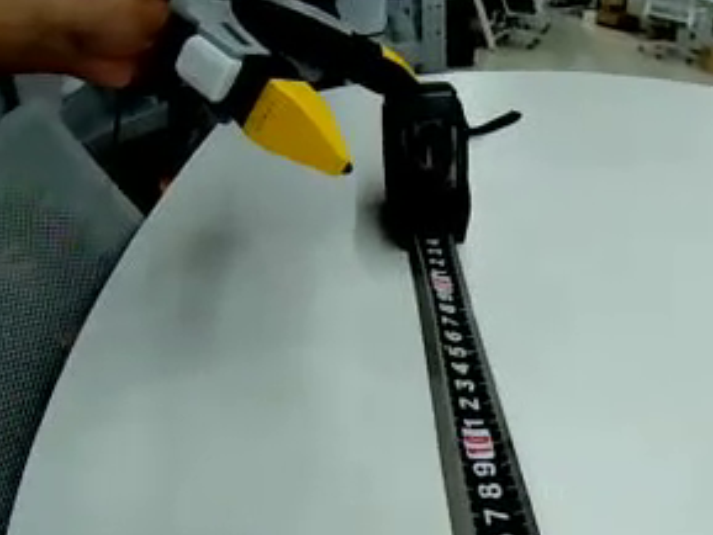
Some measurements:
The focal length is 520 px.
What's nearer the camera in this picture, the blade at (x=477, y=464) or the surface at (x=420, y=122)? the blade at (x=477, y=464)
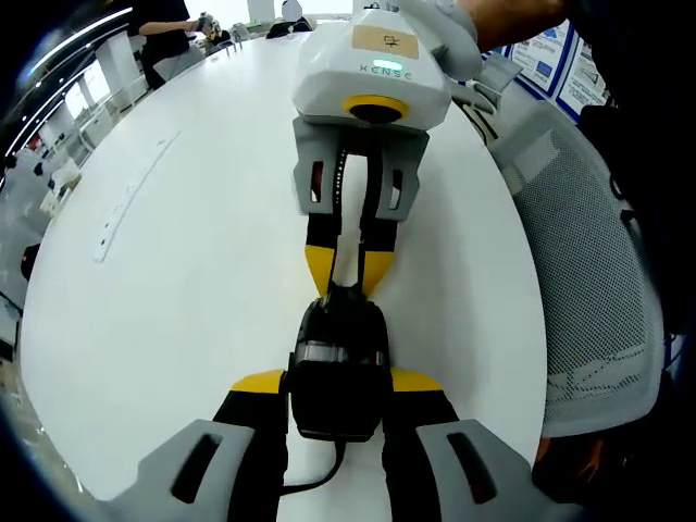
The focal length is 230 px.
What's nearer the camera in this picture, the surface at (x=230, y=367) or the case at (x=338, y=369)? the case at (x=338, y=369)
